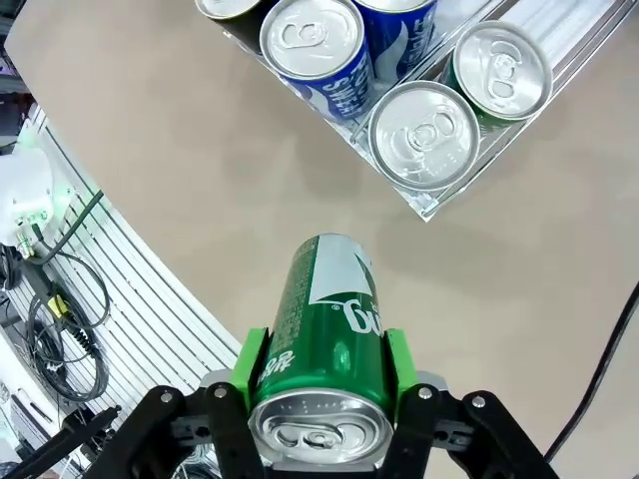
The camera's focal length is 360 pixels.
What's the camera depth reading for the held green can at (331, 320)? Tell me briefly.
The held green can at (331, 320) sits about 128 mm away.
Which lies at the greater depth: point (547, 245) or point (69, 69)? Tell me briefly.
That's point (69, 69).
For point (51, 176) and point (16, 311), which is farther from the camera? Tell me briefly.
I'd go with point (16, 311).
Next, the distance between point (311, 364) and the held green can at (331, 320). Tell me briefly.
25 mm
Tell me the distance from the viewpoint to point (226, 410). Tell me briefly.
That's 94 mm.
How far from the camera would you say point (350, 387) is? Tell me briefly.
The camera is 99 mm from point (350, 387).
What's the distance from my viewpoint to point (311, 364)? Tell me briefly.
About 106 mm from the camera.
